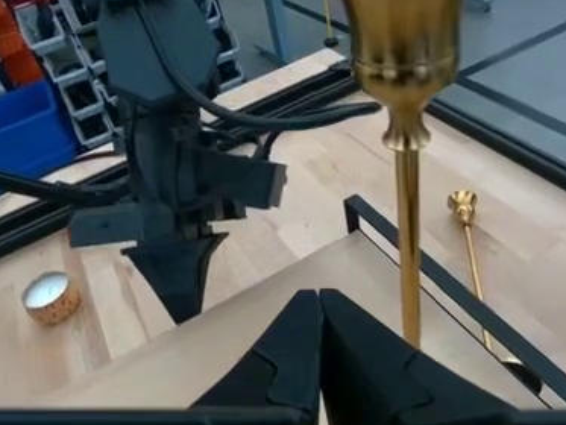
the surface at x=251, y=46 range from camera: 3.123 m.
distance camera to the surface at x=49, y=415: 0.034 m.
measured distance the surface at x=539, y=105 to the surface at x=537, y=167: 1.799 m.
range to the surface at x=471, y=239: 0.546 m.
distance between the surface at x=471, y=239 and the surface at x=49, y=415: 0.559 m.
